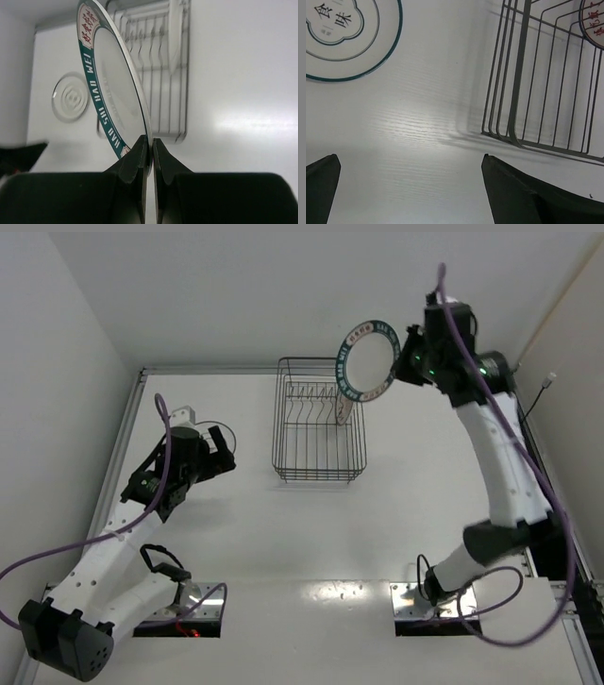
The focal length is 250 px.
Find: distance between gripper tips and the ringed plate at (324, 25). Estimated at 24.6 cm.
